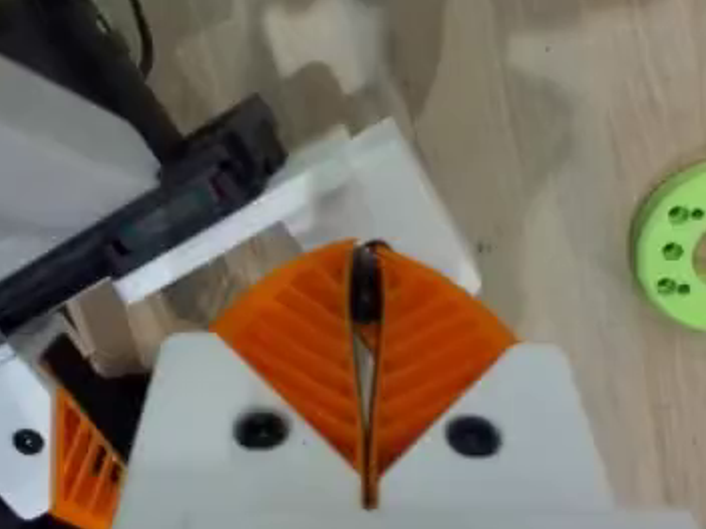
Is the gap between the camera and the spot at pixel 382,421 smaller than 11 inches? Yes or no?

Yes.

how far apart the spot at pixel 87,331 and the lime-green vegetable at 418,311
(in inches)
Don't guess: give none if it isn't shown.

none

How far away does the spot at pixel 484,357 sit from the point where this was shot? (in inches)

About 5.5 inches.

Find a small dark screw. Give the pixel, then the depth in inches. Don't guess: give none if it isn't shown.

368,291, 6.4 inches

